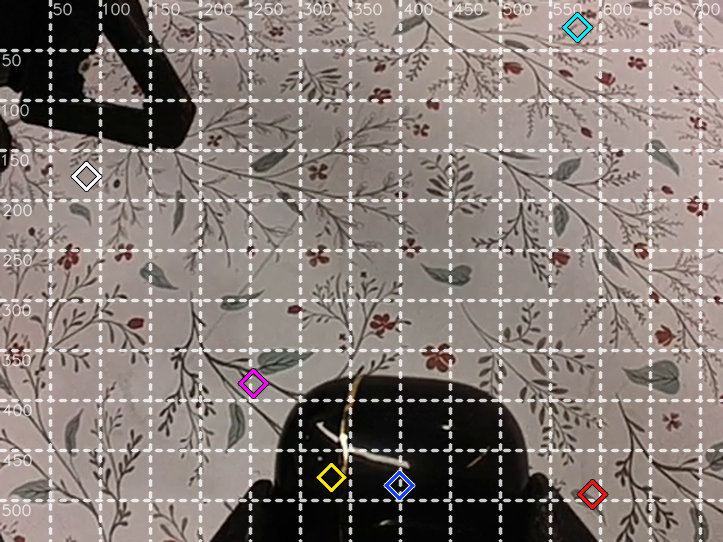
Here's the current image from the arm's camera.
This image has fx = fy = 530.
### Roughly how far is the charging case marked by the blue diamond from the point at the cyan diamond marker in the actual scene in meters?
0.429 meters

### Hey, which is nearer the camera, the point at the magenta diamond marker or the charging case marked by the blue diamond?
the charging case marked by the blue diamond

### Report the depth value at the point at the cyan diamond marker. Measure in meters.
0.391 meters

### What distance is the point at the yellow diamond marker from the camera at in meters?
0.083 meters

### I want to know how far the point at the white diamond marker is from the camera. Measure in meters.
0.365 meters

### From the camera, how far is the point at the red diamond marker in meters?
0.232 meters

